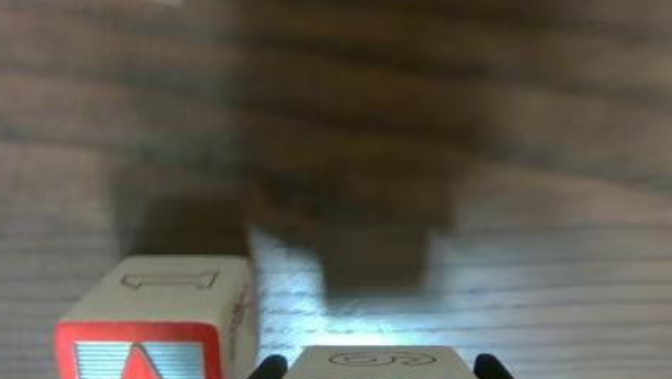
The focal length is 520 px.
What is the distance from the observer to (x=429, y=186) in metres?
0.114

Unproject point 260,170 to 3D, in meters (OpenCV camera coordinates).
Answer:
(-0.016, -0.004, 0.114)

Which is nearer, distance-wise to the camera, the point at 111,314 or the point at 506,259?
the point at 111,314

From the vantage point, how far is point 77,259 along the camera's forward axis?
121 mm

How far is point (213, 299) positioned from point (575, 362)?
89mm

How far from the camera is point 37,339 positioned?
127 mm

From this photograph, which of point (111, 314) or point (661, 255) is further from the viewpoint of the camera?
point (661, 255)

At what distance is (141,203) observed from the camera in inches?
4.61

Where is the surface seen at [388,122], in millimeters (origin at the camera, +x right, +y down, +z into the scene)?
(11, -14, 111)

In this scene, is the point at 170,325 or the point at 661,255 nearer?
the point at 170,325

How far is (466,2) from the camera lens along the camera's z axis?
0.104m

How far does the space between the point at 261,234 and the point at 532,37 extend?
7.2 cm

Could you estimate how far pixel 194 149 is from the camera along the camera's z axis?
0.114 meters

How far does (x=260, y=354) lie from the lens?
0.414 feet

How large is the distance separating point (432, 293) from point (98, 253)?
7.7 centimetres

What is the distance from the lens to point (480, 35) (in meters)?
0.106

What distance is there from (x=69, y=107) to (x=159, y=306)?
4.7 cm

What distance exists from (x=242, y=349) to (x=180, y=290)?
18mm

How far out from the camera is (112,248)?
12.0 cm

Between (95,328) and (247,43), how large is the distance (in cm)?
6.1

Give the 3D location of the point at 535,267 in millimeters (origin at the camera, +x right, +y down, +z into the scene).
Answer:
(47, 18, 119)
